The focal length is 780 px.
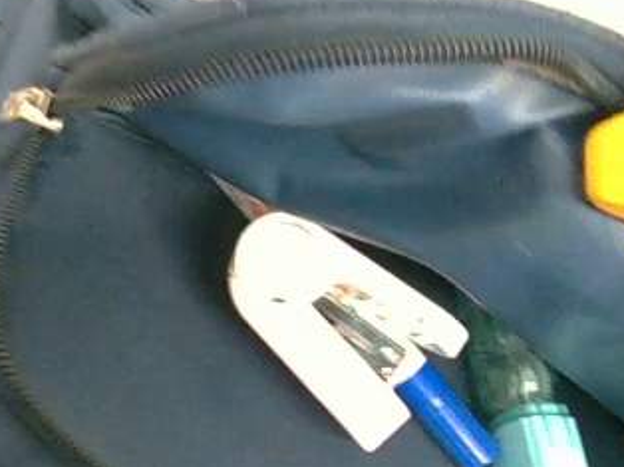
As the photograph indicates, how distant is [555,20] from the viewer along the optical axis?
0.154 m

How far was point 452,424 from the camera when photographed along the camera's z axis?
0.256m

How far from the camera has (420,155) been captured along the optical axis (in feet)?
0.575

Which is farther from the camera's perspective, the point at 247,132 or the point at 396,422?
the point at 396,422

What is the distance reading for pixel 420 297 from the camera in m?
0.263

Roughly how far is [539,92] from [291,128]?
0.052m

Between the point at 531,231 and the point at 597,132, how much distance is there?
0.029m

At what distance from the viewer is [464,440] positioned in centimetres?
25.5

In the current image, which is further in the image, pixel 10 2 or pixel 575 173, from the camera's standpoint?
pixel 10 2

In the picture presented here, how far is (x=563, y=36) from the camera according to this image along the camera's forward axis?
0.154 m

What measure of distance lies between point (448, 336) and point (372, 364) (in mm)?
28

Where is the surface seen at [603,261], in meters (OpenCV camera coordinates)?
(0.064, 0.006, 0.179)

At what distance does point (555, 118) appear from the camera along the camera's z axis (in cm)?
16.2

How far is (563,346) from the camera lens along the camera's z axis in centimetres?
21.3

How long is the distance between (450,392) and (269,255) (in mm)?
77

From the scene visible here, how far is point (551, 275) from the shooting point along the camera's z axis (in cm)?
18.8

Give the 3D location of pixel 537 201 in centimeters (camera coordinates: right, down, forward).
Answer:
(4.8, -0.7, 17.4)

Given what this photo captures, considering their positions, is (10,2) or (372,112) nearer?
(372,112)

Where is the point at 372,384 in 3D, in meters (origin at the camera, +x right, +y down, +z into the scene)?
(0.019, 0.048, 0.248)

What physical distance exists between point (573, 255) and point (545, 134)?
0.107 ft

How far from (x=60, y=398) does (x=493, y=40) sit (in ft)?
0.457
